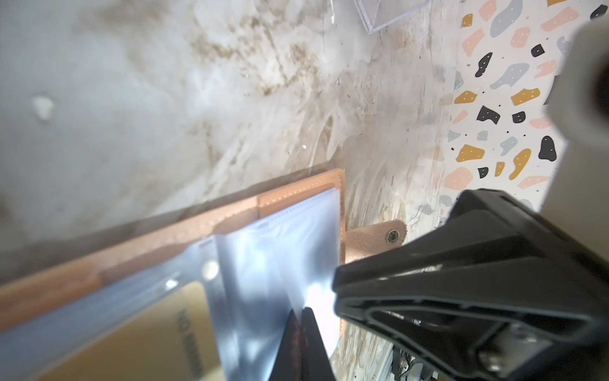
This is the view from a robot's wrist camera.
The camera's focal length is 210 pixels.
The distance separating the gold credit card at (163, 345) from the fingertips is 5.6 cm.
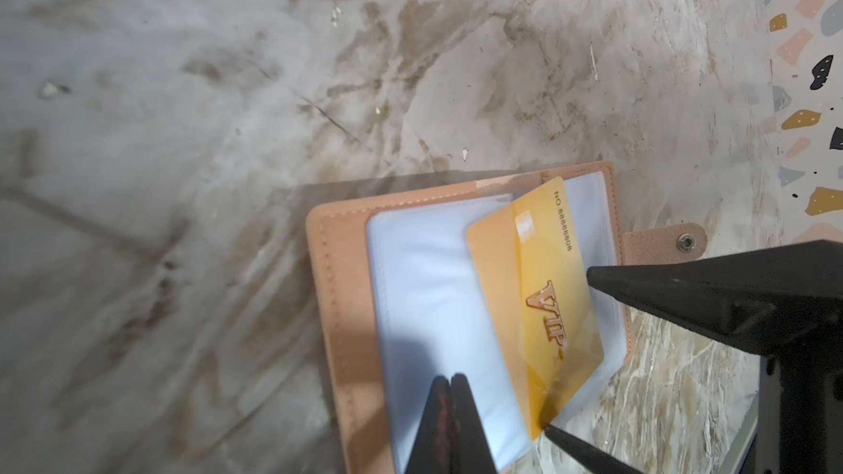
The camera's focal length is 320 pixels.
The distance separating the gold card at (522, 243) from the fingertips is 5.5 cm.
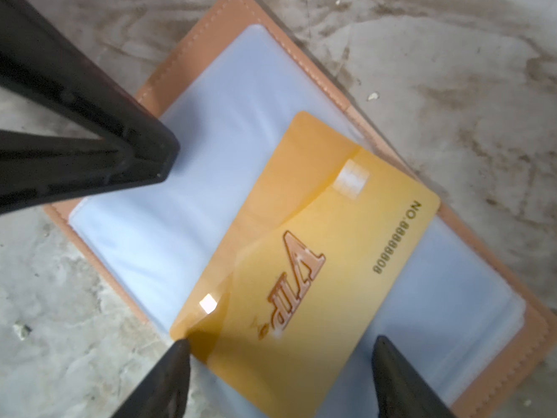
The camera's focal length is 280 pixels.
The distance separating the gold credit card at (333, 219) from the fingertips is 4.5 cm.
